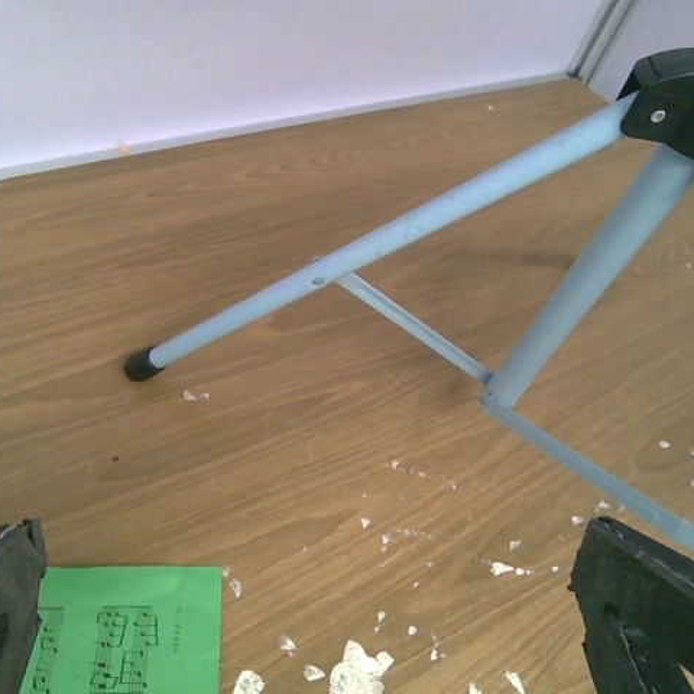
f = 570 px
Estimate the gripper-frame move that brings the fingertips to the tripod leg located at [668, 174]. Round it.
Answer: The gripper should go 14 cm to the right, 4 cm up and 16 cm forward.
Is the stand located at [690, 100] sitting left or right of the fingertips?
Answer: Right, as far as I can tell.
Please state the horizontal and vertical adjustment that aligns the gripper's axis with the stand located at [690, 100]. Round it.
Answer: To line the gripper up with the stand located at [690, 100] in its own frame, it should move 13 cm to the right and 7 cm up.
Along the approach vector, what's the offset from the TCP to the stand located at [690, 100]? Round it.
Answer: About 14 cm, forward only.
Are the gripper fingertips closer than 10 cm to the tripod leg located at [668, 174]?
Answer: No.
